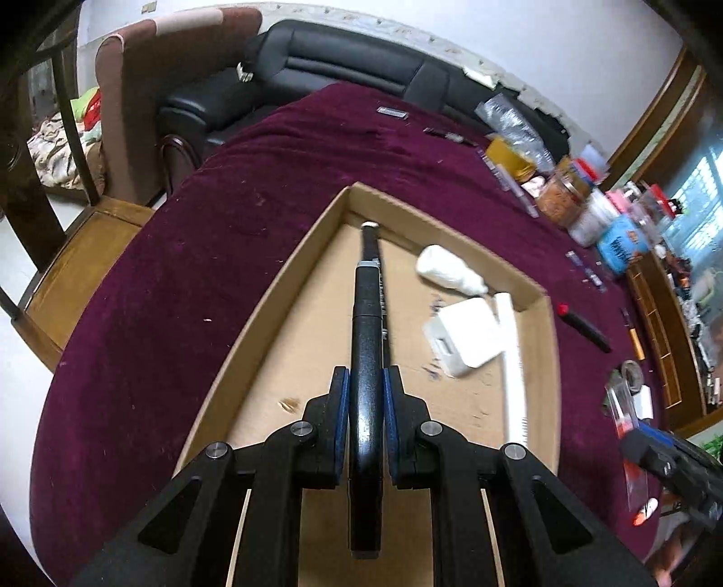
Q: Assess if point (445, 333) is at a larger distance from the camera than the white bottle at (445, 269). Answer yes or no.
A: no
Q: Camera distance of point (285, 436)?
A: 7.3 centimetres
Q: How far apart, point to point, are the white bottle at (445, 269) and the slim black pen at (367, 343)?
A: 11.0 centimetres
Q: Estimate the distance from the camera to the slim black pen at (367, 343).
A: 12.2 centimetres
